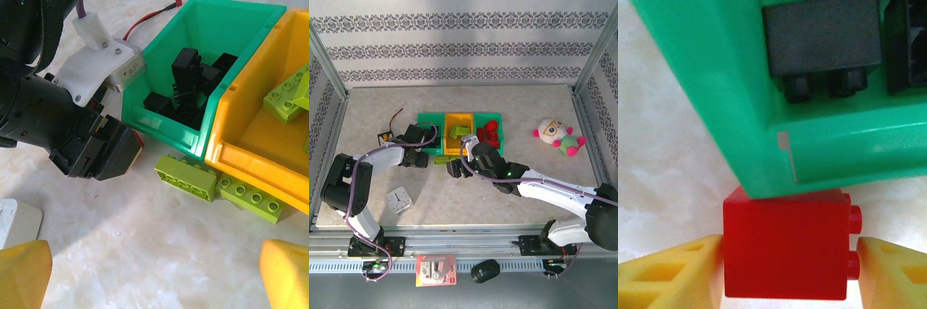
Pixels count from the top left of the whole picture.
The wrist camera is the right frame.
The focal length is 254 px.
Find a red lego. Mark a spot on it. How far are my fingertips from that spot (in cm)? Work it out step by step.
Where the fingertips would meet: pixel (791, 249), depth ≈ 9.4 cm
Red lego: pixel (784, 245), depth ≈ 8.0 cm
Forward = object depth − fingertip depth = 8.0 − 9.4 = -1.4 cm
Right of the fingertips ≈ -0.2 cm
Down from the fingertips ≈ -0.6 cm
Straight-line distance = √(forward² + right² + down²) = √((-1.4)² + (-0.2)² + (-0.6)²) = 1.5 cm
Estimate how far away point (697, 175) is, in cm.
10.7
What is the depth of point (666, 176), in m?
0.11
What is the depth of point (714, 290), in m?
0.08
